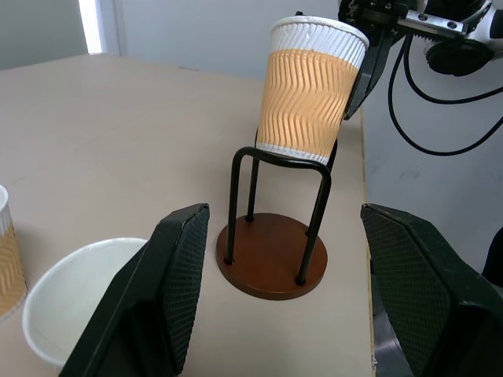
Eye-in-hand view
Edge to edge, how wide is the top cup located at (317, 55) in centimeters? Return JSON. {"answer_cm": 5.8}
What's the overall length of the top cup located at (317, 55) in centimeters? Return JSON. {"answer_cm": 8.7}
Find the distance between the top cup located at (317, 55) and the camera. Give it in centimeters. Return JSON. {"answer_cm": 19.3}
